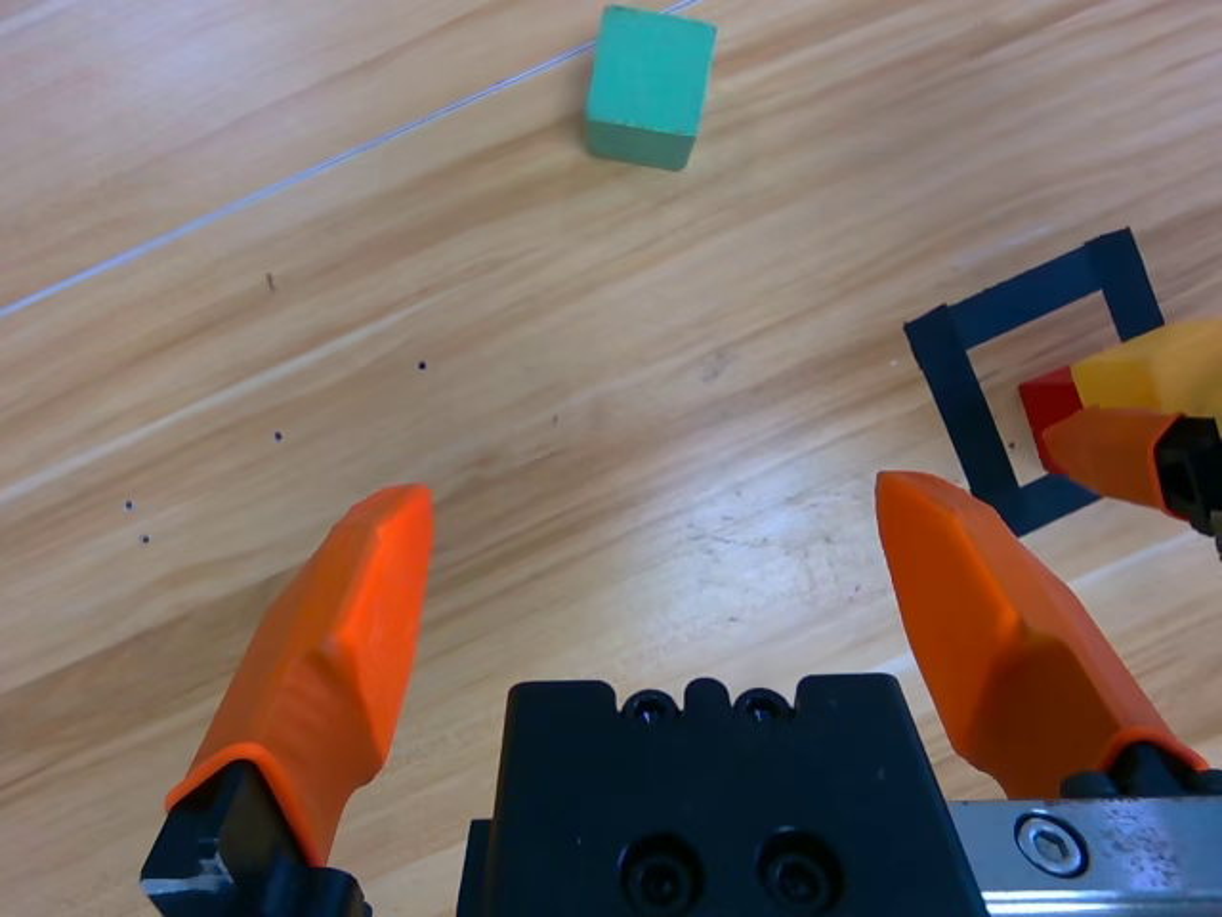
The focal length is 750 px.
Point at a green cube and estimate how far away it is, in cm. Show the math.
Position in the image: (655, 56)
Endpoints: (593, 78), (704, 98)
Size in pixels = √((704 − 593)² + (98 − 78)²) = 113 px
Actual size ≈ 4.0 cm
Distance from the camera = focal length × actual size / size in pixels = 750 × 4.0 / 113 = 26.5 cm
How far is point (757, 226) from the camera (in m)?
0.31
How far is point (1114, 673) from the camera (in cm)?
8.6
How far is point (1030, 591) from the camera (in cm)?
9.7
